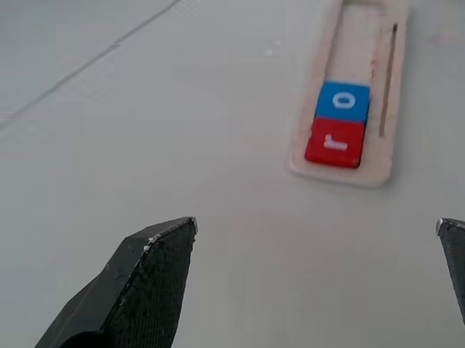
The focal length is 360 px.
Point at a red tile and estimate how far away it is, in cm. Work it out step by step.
Position in the image: (336, 140)
Edges: (310, 139), (361, 146)
Size in the image = √((361 − 310)² + (146 − 139)²) = 51 px
Physical size ≈ 3.1 cm
Distance = focal length × physical size / size in the image = 360 × 3.1 / 51 = 21.9 cm
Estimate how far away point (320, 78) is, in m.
0.242
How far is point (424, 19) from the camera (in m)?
0.265
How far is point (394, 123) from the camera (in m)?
0.221
